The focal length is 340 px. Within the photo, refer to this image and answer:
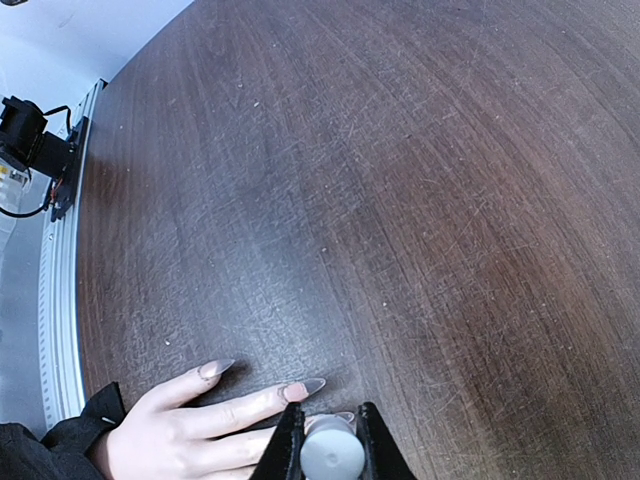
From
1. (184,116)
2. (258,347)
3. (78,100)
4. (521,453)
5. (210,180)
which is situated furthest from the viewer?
(78,100)

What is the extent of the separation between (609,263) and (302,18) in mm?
309

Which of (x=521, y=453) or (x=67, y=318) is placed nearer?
(x=521, y=453)

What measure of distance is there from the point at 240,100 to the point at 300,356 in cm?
21.3

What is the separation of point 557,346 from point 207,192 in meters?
0.25

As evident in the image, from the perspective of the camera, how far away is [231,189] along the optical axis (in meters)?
0.24

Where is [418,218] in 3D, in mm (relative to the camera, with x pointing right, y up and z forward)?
(48, 10, 170)

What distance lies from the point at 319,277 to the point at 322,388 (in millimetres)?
60

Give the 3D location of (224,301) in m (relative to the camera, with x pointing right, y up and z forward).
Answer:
(-0.064, -0.041, 0.209)

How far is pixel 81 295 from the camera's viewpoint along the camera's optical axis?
303mm

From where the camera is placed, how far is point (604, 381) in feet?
0.35

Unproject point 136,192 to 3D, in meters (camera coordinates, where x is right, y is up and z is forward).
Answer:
(-0.188, 0.045, 0.302)

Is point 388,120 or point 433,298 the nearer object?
point 433,298

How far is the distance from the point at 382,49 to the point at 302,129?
8.5cm

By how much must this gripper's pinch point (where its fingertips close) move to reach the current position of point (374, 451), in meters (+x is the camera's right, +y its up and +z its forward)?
(0.009, 0.007, -0.028)

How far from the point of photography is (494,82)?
0.565 feet

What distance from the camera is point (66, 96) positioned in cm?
52.3

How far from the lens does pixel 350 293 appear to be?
174 mm

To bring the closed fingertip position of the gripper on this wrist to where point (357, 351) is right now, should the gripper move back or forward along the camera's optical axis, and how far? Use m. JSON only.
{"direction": "forward", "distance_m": 0.071}

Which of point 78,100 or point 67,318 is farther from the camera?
point 78,100

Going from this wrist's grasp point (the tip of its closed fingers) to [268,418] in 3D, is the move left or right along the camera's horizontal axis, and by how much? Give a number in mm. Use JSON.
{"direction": "left", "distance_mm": 32}

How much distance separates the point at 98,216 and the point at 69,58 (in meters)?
0.41

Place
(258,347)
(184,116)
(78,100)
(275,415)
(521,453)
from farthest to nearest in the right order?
1. (78,100)
2. (184,116)
3. (258,347)
4. (275,415)
5. (521,453)

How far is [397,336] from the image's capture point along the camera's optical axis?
156mm

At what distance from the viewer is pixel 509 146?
0.519 feet

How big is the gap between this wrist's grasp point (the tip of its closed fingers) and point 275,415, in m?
0.09

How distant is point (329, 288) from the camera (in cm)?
18.0
